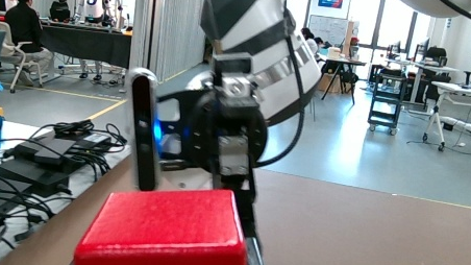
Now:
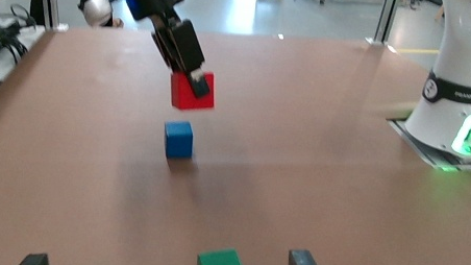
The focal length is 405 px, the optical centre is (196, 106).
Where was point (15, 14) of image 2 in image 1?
[109, 132]
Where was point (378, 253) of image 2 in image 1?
out of view
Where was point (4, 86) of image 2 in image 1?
[73, 206]
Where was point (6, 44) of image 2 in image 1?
[91, 161]
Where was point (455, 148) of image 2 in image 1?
out of view
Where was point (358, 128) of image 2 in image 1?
out of view
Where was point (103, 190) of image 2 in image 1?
out of view
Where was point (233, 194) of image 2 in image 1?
out of view
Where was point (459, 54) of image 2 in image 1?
out of view
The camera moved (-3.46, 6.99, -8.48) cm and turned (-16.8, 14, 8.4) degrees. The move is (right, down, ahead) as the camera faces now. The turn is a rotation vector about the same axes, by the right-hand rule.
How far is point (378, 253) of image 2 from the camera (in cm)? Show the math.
Match in image 1: out of view, so can't triangulate
Depth by eye ≈ 59.8 cm
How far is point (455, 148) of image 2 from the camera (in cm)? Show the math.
Match in image 1: out of view, so can't triangulate
Depth by eye ≈ 84.9 cm
